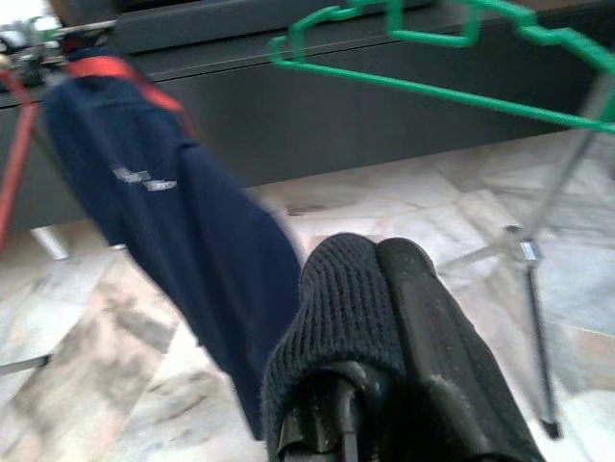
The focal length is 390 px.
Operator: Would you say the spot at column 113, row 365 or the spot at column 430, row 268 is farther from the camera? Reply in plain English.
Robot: The spot at column 113, row 365, I'd say.
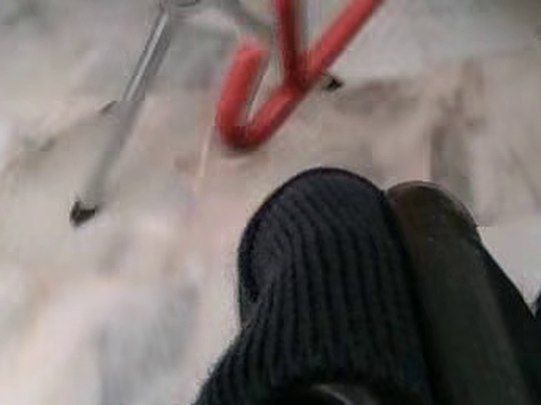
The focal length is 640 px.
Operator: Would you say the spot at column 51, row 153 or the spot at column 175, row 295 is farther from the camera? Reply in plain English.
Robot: The spot at column 51, row 153, I'd say.
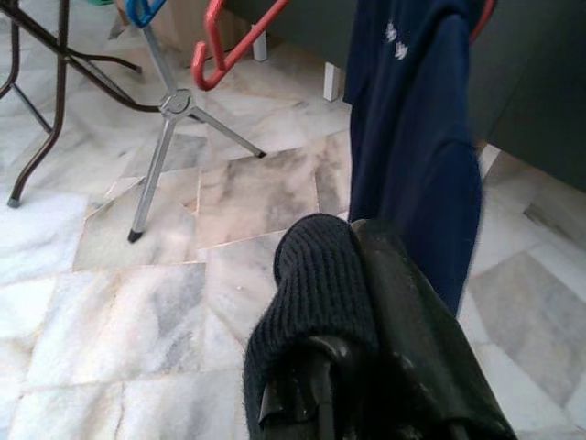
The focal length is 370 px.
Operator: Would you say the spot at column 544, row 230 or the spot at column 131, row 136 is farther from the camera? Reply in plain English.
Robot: The spot at column 131, row 136, I'd say.
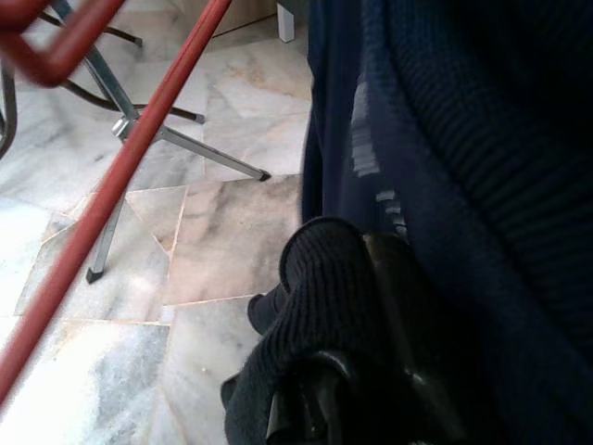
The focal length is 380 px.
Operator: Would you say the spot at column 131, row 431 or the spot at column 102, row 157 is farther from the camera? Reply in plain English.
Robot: The spot at column 102, row 157, I'd say.
